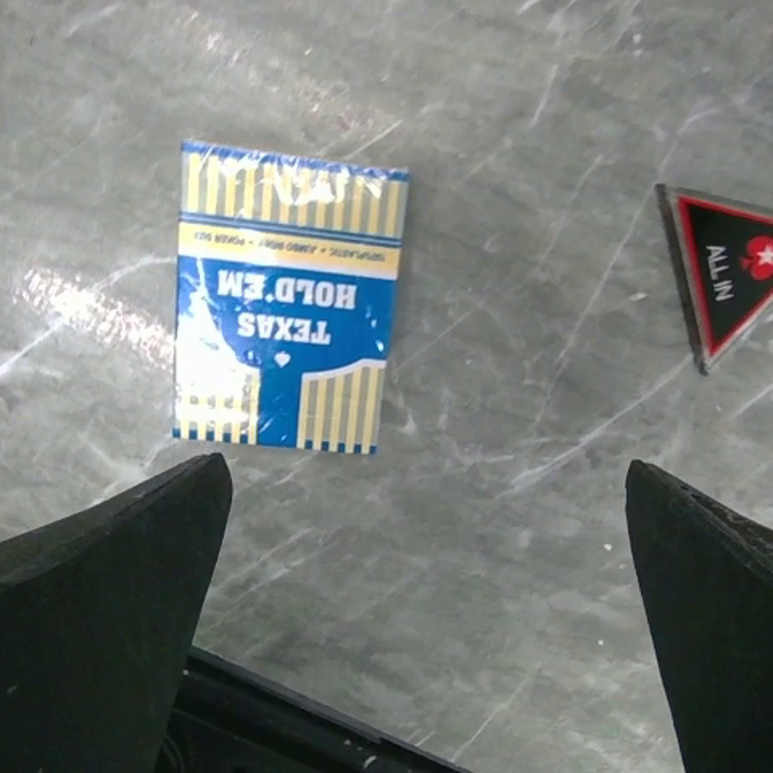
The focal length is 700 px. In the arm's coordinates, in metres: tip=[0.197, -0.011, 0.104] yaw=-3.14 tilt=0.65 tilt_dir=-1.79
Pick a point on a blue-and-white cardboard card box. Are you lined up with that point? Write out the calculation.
Blue-and-white cardboard card box: at (289, 293)
Where the gripper would land if it went straight down: (390, 369)
Offset right in the picture ≈ -0.032 m
Offset up in the picture ≈ 0.029 m
Picture right, in the arm's axes = (cos(yaw), sin(yaw)) = (cos(-3.14), sin(-3.14)) = (-1.000, -0.002)
Picture up, in the arm's axes = (-sin(yaw), cos(yaw)) = (0.002, -1.000)
Move = offset right × picture right + offset up × picture up = -0.032 × (-1.000, -0.002) + 0.029 × (0.002, -1.000) = (0.032, -0.029) m
Goal = tip + move = (0.197, -0.011) + (0.032, -0.029) = (0.229, -0.040) m
Length of the move = √(0.032² + (-0.029)²) = 0.043 m
Lined up (within 0.02 m)? 0.043 ≥ 0.02, so no
